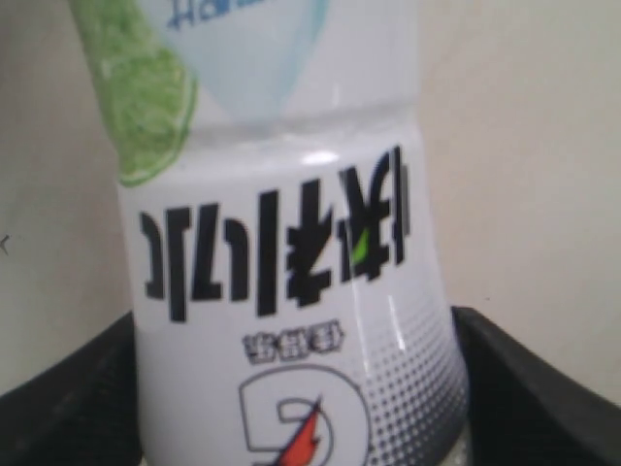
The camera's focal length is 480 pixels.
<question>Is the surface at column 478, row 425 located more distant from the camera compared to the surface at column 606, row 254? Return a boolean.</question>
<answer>false</answer>
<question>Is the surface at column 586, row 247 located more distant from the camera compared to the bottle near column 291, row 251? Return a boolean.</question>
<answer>true</answer>
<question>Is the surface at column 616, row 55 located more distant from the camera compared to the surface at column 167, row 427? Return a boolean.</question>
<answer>true</answer>
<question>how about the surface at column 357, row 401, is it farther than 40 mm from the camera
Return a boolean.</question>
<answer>true</answer>
